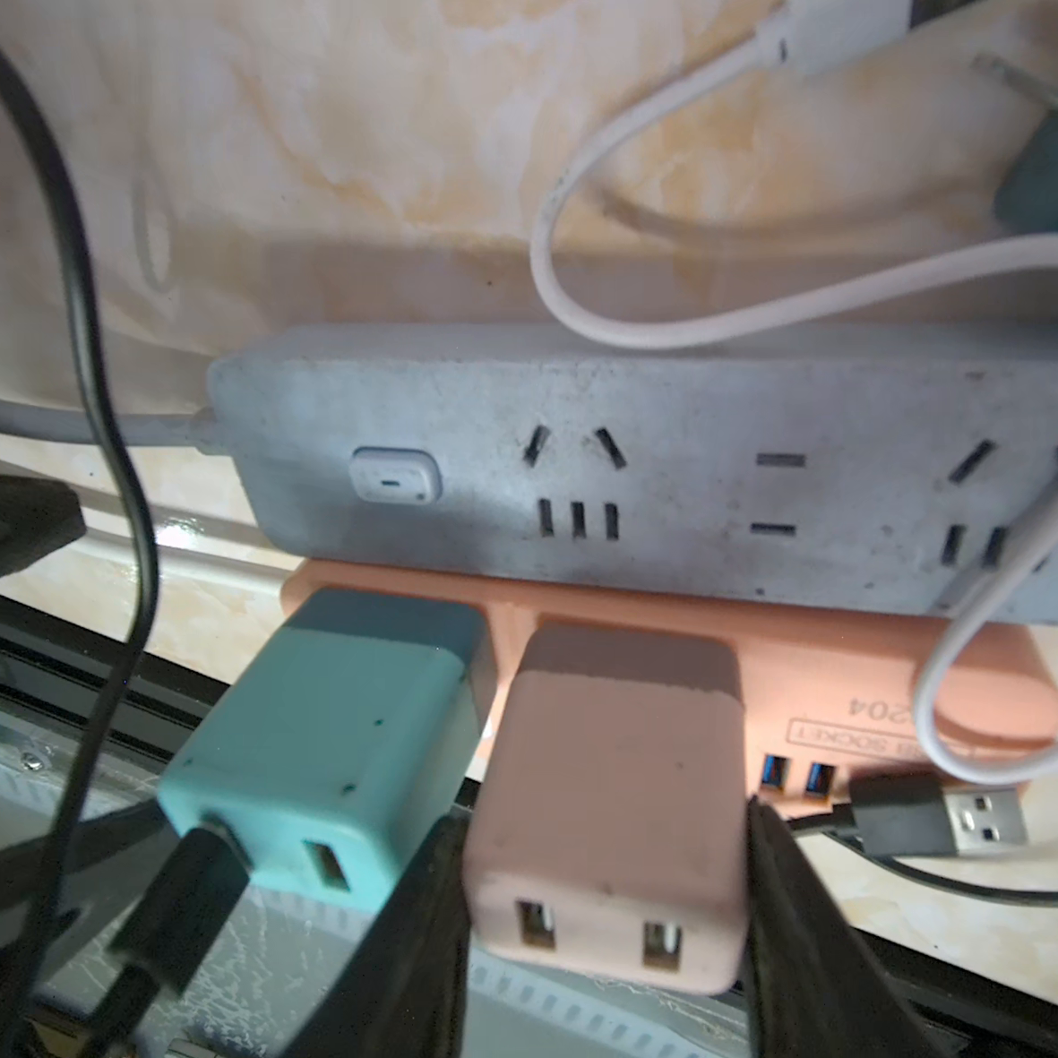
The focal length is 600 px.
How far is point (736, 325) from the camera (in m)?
0.096
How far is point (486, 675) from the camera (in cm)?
12.3
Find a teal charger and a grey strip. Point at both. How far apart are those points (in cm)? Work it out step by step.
Teal charger: at (331, 725), depth ~ 10.2 cm
Grey strip: at (685, 408), depth ~ 10.1 cm
Difference in the image plane ~ 7.8 cm
Depth difference = 10.2 - 10.1 = 0.1 cm
Straight-line distance = sqrt(difference in the image plane**2 + depth difference**2) = sqrt(7.8**2 + 0.1**2) = 7.8 cm
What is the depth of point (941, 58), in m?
0.094
